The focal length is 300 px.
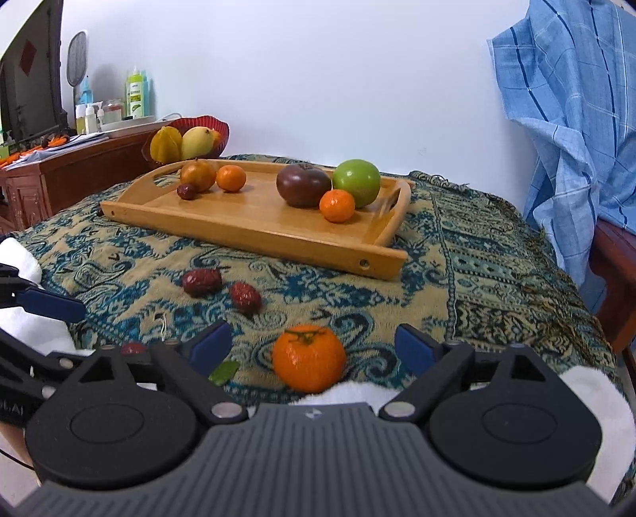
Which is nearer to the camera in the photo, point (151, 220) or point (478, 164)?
point (151, 220)

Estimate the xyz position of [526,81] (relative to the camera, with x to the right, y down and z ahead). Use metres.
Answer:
(0.484, -0.392, 0.461)

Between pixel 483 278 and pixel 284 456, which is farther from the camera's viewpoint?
pixel 483 278

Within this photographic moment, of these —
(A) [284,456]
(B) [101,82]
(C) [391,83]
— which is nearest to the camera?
(A) [284,456]

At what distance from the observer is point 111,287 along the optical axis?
0.727ft

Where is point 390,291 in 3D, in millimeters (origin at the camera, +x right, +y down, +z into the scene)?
(58, 30, 224)

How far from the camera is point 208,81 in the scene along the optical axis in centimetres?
75.2

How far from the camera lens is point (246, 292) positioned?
19.9cm

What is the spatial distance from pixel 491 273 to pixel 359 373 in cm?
18.3

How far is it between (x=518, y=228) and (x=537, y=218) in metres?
0.18

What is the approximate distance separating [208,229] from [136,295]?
0.09 meters

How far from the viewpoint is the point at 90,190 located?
1.732 feet

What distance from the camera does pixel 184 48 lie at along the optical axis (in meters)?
0.72

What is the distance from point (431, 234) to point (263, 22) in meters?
0.74

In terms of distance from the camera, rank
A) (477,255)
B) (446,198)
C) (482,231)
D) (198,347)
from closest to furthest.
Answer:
(198,347), (477,255), (482,231), (446,198)

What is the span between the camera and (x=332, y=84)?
0.66 meters

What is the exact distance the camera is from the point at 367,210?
34.8 cm

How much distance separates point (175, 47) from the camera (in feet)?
2.37

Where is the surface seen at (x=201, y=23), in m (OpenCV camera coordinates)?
(-0.352, -0.713, 0.664)

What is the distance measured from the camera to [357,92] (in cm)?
65.4

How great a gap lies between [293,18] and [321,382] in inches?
32.63

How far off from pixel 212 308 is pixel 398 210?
18.4cm

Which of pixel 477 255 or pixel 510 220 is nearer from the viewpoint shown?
pixel 477 255
